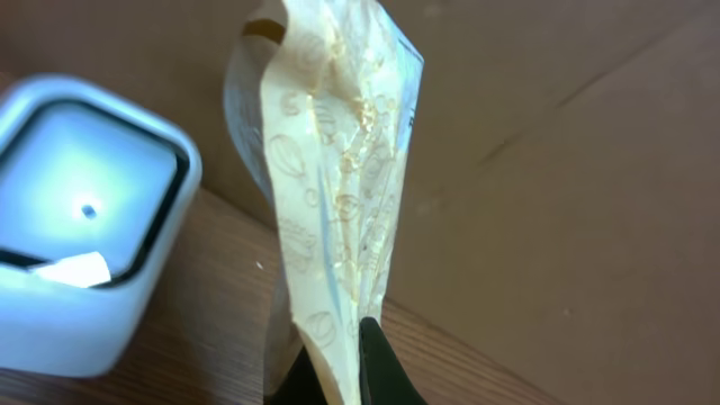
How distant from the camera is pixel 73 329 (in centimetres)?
15.7

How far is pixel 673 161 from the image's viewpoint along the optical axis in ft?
0.772

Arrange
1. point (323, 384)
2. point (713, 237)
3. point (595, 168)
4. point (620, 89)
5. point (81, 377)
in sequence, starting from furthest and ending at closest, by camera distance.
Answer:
point (713, 237) > point (595, 168) > point (620, 89) > point (81, 377) > point (323, 384)

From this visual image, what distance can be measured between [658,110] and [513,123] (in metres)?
0.082

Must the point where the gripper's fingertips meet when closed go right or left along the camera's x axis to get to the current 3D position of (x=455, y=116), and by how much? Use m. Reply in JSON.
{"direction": "right", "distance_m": 0.064}

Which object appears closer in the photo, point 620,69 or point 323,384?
point 323,384

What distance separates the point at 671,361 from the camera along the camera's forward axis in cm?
37.5

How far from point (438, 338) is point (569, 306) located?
0.128m

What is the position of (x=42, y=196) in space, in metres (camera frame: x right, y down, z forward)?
(-0.135, -0.002, 0.155)

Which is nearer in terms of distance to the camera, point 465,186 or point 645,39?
point 645,39

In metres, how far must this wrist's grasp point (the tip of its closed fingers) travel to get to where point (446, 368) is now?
0.302

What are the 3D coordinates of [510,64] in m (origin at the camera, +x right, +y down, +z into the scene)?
(0.089, -0.079, 0.211)

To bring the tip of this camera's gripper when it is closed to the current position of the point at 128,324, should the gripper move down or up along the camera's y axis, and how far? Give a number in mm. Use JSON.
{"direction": "down", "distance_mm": 21}

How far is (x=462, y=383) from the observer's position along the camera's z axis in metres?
0.357

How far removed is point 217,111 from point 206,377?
6.93 inches

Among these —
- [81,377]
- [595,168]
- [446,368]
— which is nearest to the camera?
[81,377]

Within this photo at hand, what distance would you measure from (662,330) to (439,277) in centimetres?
22.1

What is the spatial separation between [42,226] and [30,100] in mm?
59

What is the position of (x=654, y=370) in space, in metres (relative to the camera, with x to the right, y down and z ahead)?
(0.320, 0.183, 0.389)

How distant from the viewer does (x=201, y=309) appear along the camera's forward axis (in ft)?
0.799

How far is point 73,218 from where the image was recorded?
6.26 inches

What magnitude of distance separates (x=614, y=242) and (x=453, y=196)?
0.135 metres

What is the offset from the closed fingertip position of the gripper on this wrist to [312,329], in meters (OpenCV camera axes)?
(-0.008, -0.011, -0.026)

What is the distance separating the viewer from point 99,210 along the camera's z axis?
0.166 meters

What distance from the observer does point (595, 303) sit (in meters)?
0.334

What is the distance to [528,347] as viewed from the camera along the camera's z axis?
0.388 m

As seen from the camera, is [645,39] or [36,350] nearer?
[36,350]
